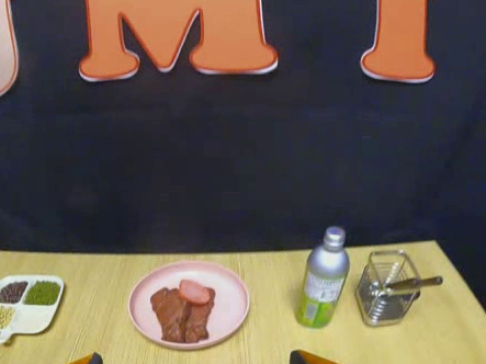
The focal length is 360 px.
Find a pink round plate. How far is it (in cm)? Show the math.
Position in the image: (208, 273)
Edges: (128, 305), (248, 305)
Size in pixels = 248 - 128 = 120 px
Physical size ≈ 21.4 cm
Depth = focal length × physical size / size in pixels = 360 × 21.4 / 120 = 64.2 cm
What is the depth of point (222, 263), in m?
0.763
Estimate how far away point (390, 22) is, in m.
0.521
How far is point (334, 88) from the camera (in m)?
0.615
